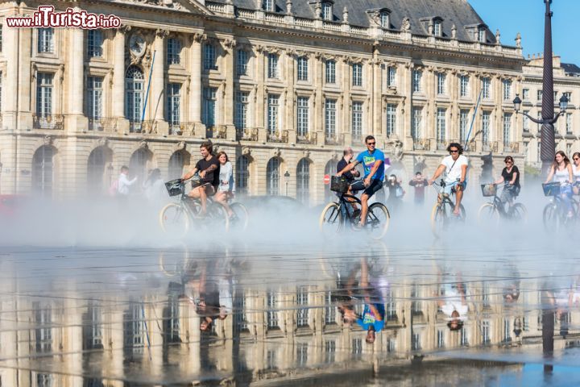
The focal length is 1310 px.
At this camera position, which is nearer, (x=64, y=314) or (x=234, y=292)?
(x=64, y=314)

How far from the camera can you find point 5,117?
62750mm

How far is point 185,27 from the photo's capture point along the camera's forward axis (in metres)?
69.2

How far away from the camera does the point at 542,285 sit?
41.9ft

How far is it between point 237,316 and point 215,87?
2450 inches

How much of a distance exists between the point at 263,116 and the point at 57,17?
1553cm

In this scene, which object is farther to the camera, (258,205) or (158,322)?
(258,205)

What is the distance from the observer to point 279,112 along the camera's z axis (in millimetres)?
75938

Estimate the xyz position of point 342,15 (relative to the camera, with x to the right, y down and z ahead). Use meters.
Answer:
(3.21, -10.79, 79.81)

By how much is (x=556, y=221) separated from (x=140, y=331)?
19.3 m

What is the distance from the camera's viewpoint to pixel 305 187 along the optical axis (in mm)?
78188

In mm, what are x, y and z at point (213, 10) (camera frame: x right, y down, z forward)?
(-4114, -9903, 71000)

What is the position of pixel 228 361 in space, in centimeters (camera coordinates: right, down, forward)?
(-35, 95, 742)

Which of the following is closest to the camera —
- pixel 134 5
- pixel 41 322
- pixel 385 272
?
pixel 41 322

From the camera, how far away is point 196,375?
6957mm

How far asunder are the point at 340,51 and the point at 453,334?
7088 centimetres

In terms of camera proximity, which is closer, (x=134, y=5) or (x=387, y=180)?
(x=387, y=180)

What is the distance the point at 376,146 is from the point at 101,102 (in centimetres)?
2011

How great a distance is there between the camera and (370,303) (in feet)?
35.1

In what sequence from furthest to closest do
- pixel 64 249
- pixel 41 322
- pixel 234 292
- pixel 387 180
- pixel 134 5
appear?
pixel 134 5 → pixel 387 180 → pixel 64 249 → pixel 234 292 → pixel 41 322

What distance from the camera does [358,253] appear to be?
747 inches

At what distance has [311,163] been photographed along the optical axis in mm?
78312

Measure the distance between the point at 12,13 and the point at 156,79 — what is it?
8.68 m
